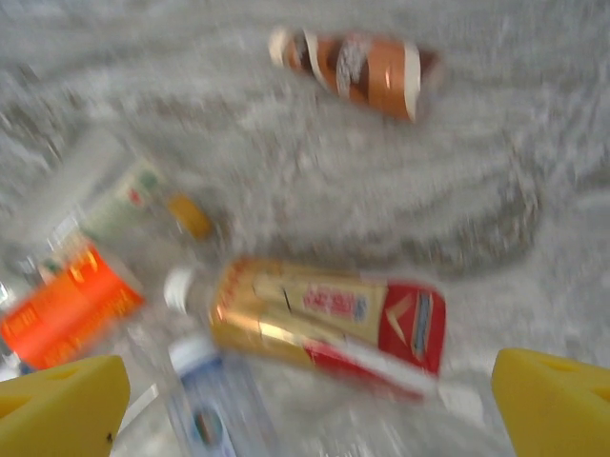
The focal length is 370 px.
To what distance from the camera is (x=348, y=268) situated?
11.46 inches

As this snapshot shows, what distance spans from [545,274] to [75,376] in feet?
0.98

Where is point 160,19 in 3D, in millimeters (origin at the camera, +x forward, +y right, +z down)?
(433, -171, -246)

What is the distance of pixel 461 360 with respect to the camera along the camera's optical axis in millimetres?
257

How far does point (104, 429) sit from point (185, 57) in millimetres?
404

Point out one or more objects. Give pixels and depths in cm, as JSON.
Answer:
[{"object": "gold-and-red bottle", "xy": [324, 324], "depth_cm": 21.4}]

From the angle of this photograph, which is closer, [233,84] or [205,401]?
[205,401]

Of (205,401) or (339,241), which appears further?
(339,241)

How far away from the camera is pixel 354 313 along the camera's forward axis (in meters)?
0.21

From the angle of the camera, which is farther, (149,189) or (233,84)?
(233,84)

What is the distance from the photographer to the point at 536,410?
0.08 meters

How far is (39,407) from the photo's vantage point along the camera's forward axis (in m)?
0.07

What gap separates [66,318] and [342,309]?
7.13 inches

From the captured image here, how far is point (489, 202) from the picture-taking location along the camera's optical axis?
299mm

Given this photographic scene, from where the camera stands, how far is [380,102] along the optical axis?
31.4 centimetres

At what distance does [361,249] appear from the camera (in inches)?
11.66

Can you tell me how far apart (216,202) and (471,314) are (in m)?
0.22

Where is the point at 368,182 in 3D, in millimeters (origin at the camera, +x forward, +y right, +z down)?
(319, 53, -40)
